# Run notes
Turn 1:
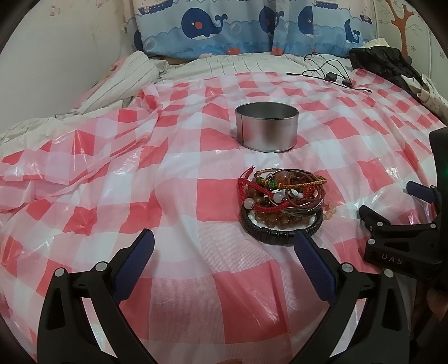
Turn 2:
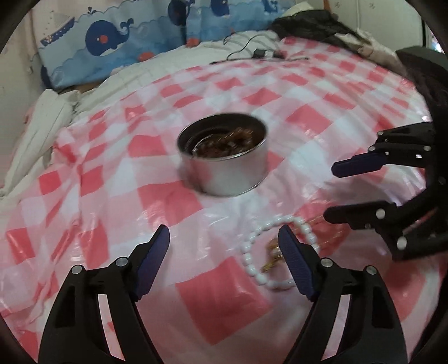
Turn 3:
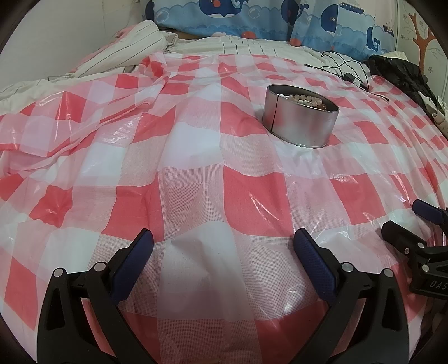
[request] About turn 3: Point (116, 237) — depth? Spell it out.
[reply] One hundred four millimetres
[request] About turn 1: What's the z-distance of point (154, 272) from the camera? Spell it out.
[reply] One hundred twenty-five millimetres
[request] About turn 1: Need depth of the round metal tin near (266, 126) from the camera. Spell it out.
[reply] Two hundred fifteen millimetres
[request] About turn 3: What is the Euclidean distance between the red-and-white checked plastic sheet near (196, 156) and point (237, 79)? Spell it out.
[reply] Two hundred twenty-seven millimetres
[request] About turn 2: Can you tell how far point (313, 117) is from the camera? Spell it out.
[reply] Two hundred twenty-one millimetres
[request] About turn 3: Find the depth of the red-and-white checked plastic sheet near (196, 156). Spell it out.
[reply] One hundred thirty-seven millimetres
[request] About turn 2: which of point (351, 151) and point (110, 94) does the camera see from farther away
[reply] Point (110, 94)
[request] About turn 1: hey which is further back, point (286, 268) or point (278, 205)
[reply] Point (278, 205)
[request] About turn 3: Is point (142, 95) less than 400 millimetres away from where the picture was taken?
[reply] Yes
